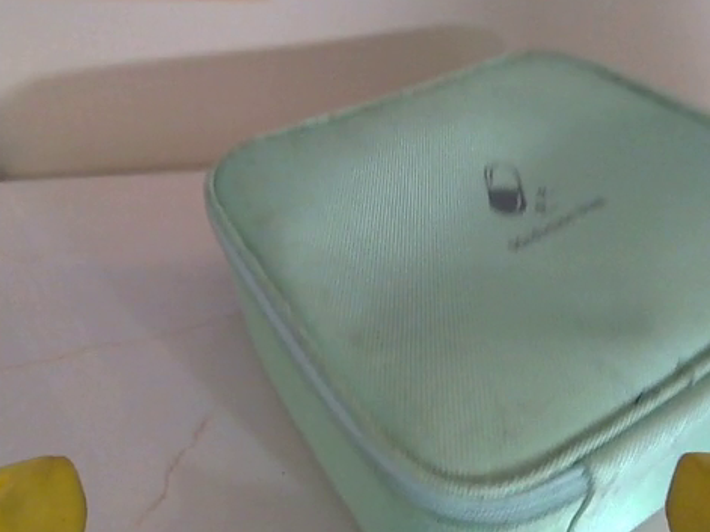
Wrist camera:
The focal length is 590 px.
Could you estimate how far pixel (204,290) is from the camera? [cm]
36.0
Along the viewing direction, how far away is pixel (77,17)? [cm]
41.7
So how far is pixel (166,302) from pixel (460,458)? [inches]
9.2
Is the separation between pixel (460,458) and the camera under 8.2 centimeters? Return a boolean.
false
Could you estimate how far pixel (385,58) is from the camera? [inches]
17.3
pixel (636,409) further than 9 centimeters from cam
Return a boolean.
true
